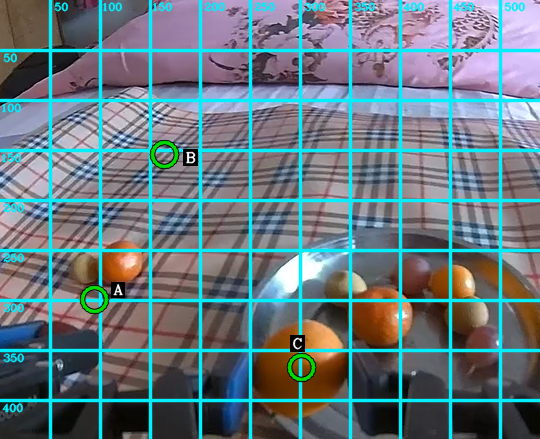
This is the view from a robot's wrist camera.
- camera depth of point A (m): 0.373
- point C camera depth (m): 0.125
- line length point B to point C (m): 0.547
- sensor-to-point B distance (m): 0.627
